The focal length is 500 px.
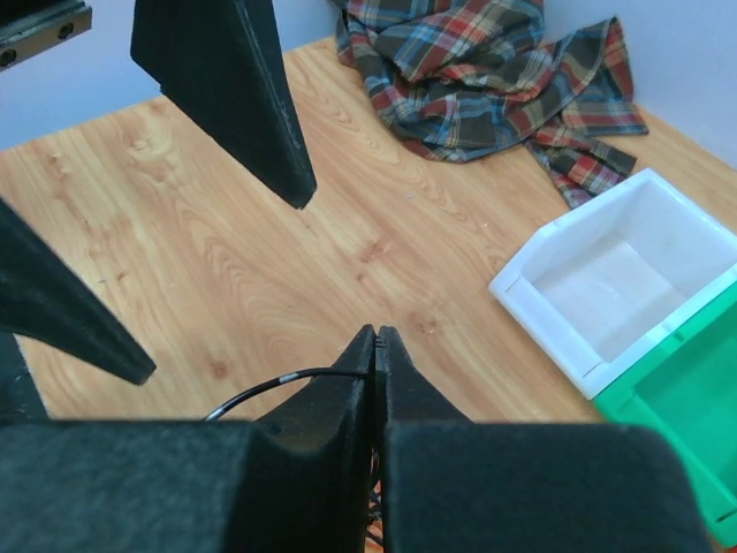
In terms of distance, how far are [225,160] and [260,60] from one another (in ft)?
1.324

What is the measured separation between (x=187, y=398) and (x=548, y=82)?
1.642ft

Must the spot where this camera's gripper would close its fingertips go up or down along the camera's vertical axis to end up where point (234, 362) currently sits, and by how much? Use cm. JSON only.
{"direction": "down", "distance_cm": 4.9}

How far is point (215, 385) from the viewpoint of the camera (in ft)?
1.277

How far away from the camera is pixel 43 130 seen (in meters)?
0.564

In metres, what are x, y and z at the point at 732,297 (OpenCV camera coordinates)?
(0.274, 0.016, 0.352)

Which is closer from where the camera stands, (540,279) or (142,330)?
(142,330)

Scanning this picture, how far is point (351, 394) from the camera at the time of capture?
0.092 m

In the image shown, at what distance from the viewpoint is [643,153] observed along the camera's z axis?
1.822 feet

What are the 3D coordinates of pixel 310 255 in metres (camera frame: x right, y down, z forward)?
(-0.053, -0.020, 0.461)

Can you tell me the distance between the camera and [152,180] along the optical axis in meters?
0.507

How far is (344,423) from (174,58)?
13.5 centimetres

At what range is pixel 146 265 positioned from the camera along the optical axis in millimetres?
450

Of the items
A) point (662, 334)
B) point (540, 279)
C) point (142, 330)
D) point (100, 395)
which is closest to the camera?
point (662, 334)

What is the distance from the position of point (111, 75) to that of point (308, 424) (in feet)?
2.043

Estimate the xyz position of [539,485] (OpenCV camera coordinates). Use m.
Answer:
(0.011, 0.013, 0.031)

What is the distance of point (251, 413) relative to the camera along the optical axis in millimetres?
379

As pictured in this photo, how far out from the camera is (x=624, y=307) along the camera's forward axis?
0.436 m

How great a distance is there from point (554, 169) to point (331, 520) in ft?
1.748

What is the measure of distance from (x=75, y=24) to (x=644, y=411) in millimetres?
378

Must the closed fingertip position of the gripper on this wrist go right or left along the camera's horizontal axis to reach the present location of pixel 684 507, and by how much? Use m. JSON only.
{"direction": "right", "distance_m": 0.016}

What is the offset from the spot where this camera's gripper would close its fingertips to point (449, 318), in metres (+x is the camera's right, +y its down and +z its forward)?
(0.067, 0.018, 0.278)

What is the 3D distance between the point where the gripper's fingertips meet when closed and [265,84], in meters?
0.083

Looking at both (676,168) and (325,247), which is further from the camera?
(676,168)

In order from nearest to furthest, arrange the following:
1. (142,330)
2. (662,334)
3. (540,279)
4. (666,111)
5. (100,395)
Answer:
(662,334) < (100,395) < (142,330) < (540,279) < (666,111)

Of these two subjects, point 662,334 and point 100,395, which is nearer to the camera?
point 662,334

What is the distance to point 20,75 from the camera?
52.2 cm
